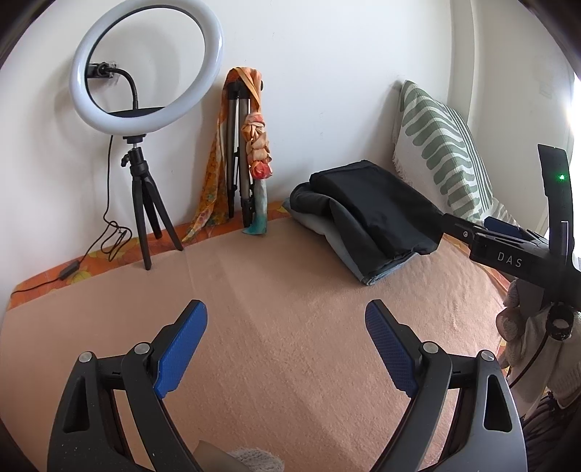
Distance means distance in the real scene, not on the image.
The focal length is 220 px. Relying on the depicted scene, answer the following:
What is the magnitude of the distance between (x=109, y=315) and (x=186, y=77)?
17.19 inches

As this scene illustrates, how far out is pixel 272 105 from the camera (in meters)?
0.429

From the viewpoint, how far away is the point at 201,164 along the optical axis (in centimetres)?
42.8

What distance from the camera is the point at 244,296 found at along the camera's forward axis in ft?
1.042

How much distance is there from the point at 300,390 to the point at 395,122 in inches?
32.62

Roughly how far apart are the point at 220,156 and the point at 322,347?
14.79 inches

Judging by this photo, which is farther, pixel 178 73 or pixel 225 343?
pixel 178 73

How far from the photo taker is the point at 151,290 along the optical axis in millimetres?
311

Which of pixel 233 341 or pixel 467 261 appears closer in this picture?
pixel 233 341

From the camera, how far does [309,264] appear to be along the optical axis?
15.41 inches

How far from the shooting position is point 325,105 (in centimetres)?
49.1

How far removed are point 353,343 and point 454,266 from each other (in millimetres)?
345

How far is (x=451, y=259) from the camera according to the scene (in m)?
0.431

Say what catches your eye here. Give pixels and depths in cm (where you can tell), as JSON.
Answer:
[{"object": "peach blanket", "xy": [283, 327], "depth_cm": 28.1}, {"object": "orange scarf", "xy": [251, 145], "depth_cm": 35.7}, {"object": "green-striped pillow", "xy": [443, 145], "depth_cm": 52.0}, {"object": "ring light", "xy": [145, 62]}]

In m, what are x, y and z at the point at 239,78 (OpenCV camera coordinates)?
(-0.083, -0.286, 0.310)

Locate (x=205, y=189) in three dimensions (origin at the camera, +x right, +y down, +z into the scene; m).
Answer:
(-0.173, -0.110, 0.447)

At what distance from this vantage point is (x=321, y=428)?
17.4 centimetres

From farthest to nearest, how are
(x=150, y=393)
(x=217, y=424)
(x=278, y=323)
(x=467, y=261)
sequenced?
(x=467, y=261) → (x=278, y=323) → (x=217, y=424) → (x=150, y=393)
